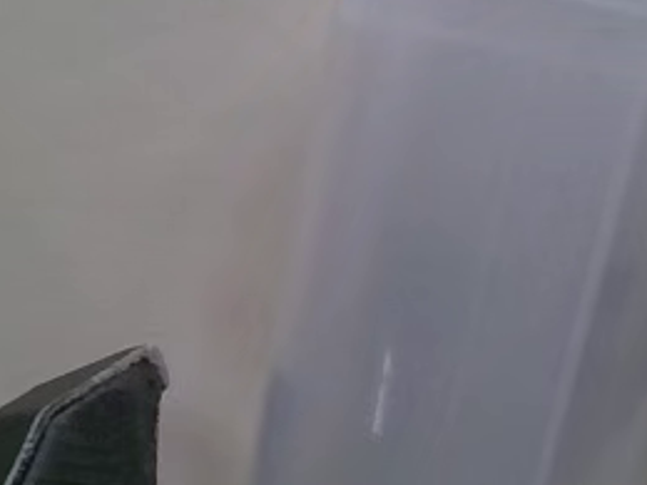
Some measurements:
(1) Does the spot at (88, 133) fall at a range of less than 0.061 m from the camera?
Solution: No
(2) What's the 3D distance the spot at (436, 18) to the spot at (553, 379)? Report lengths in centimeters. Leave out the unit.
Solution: 3.2
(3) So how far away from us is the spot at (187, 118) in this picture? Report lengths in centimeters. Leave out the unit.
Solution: 11.3
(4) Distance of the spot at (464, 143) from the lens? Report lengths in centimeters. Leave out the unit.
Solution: 8.3
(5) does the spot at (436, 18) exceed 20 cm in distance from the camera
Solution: No
